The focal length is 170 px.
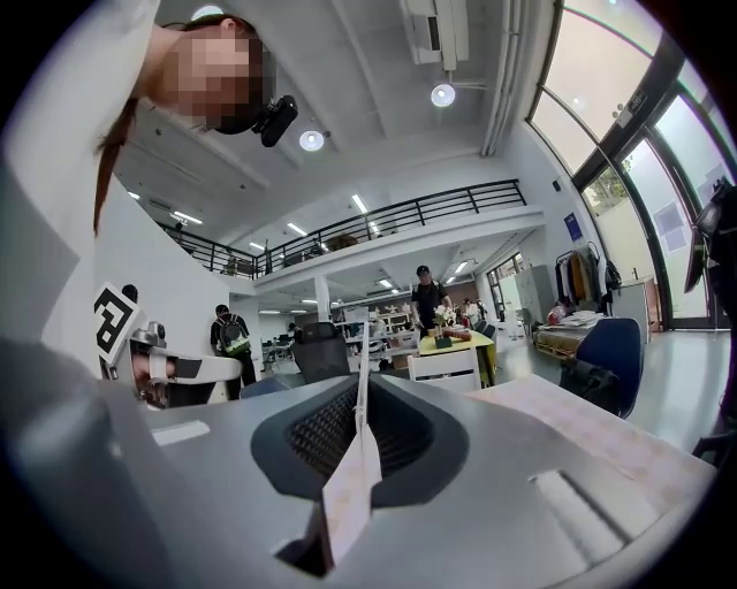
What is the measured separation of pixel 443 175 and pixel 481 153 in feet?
4.25

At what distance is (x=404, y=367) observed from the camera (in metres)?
3.63

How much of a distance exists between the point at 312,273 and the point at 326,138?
371.5cm

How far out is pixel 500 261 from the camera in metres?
4.90

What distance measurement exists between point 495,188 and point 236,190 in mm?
7462

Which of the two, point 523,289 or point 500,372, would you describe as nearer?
point 500,372

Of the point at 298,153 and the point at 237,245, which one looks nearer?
the point at 298,153

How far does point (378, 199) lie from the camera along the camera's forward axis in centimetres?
531.1

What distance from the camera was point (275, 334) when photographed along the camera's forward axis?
21.364 feet

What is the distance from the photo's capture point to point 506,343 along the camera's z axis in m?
3.80

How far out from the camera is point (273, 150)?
11.931 ft

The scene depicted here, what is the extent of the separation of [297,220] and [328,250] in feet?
8.24

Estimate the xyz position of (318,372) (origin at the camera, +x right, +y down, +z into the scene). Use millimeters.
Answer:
(-428, 690, 1358)

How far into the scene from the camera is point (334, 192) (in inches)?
179.62

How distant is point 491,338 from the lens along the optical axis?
1324mm

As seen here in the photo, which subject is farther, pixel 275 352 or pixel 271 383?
pixel 275 352

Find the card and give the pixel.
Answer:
(352, 488)

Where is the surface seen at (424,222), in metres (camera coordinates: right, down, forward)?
(1.240, -1.533, 3.634)
